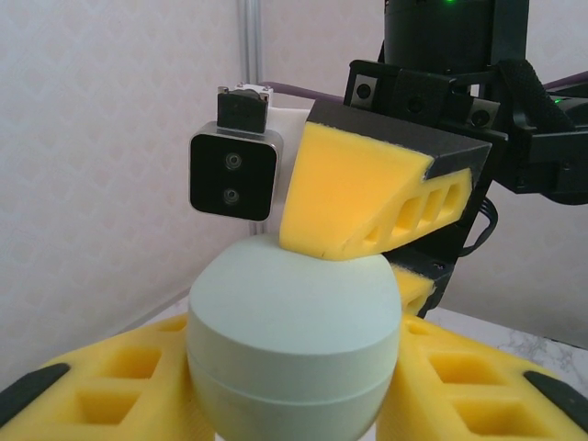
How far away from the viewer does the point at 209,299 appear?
0.067 meters

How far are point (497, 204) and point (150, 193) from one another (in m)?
0.622

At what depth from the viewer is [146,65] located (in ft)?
1.899

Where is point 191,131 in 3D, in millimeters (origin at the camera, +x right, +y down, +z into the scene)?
(-195, -170, 693)

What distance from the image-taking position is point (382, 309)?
69 millimetres

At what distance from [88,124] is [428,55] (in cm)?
50.4

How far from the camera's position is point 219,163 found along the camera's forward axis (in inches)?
6.57

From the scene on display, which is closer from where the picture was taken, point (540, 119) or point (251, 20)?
point (540, 119)

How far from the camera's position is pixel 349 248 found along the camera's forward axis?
79mm

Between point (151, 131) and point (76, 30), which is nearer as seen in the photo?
point (76, 30)

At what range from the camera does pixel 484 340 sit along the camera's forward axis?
593mm

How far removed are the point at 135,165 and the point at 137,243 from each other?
0.451 feet

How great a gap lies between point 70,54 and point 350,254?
0.556m

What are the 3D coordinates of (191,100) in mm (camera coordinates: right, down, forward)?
(-191, -226, 677)

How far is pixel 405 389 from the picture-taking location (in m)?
0.066

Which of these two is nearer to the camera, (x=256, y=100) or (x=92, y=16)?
(x=256, y=100)

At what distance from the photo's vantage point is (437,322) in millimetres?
640

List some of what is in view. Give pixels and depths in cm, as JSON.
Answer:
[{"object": "case", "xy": [292, 335], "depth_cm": 6.0}]
